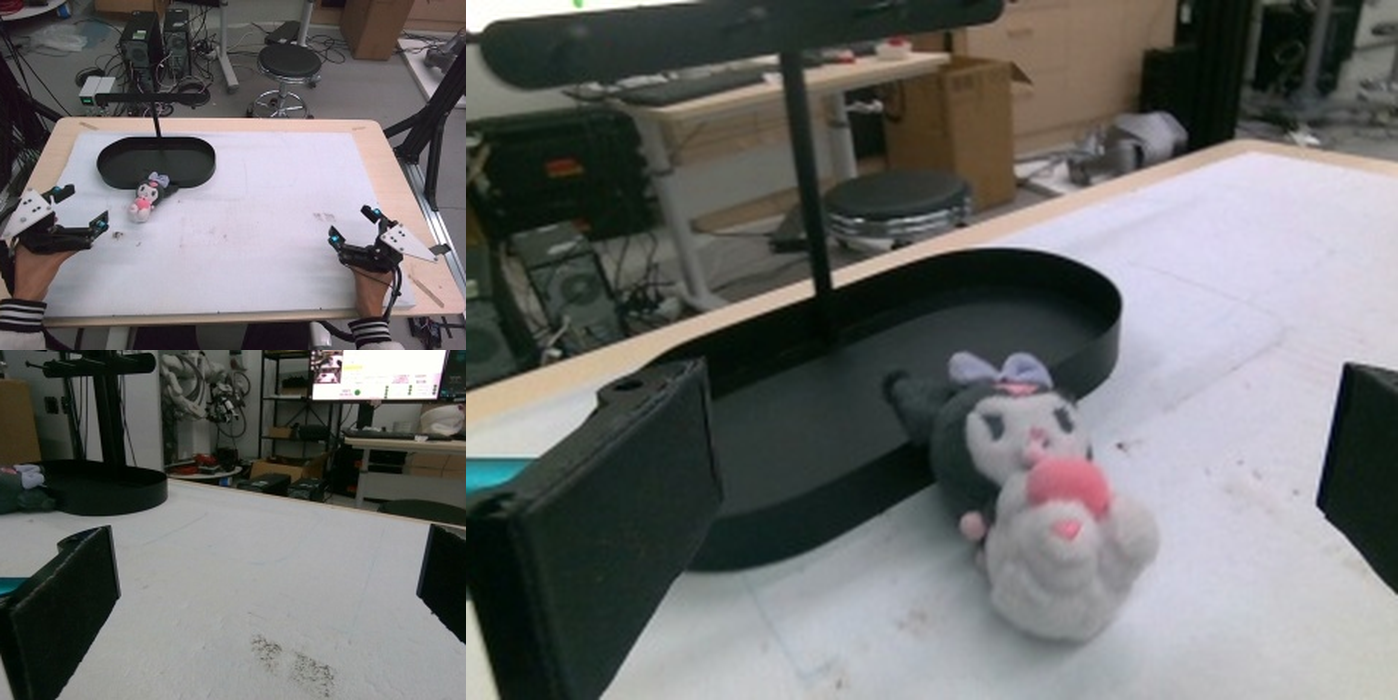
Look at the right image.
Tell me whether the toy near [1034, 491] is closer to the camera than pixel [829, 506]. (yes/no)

yes

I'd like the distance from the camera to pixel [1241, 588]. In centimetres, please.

22.4 centimetres from the camera.

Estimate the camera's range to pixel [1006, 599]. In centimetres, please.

The camera is 20.1 centimetres from pixel [1006, 599].

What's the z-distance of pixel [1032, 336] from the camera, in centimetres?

It's about 38.7 centimetres away.

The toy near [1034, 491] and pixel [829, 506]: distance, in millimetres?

Approximately 91 millimetres.

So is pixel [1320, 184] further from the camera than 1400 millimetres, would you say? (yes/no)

no

